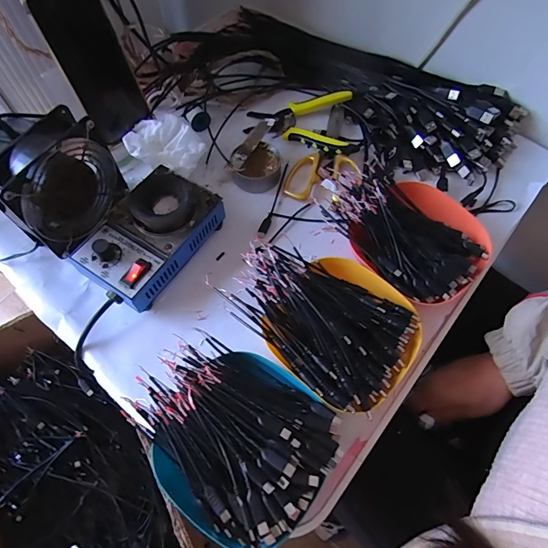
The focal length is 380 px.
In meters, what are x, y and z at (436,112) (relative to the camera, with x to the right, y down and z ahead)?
(0.216, -0.215, 0.498)

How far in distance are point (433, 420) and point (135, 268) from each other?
37.2cm

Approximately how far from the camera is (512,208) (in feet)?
1.537

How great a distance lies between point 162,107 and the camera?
1.771ft

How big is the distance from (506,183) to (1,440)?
2.520 feet

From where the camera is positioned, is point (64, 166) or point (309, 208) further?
point (309, 208)

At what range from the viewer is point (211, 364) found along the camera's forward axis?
13.54 inches

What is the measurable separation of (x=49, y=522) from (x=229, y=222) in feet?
1.602

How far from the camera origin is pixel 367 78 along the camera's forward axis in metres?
0.538

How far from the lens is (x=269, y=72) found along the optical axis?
0.548 meters

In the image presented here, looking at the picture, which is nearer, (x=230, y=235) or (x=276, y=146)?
(x=230, y=235)

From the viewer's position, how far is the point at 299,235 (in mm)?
453

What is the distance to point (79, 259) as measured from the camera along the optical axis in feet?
1.272

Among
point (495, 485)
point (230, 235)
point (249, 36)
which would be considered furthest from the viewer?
point (249, 36)

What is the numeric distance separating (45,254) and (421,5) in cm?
80.9

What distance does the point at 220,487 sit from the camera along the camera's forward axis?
299 mm

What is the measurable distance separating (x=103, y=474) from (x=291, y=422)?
35.2cm

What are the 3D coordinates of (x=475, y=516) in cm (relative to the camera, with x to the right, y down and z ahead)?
(14.8, 17.7, 27.5)

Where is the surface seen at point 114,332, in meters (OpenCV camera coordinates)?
(-0.167, 0.061, 0.392)

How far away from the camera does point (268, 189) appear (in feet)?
1.572

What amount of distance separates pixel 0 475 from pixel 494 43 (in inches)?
36.12

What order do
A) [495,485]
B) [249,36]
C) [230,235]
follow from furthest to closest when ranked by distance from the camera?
[249,36] → [230,235] → [495,485]

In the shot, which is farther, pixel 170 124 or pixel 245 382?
pixel 170 124
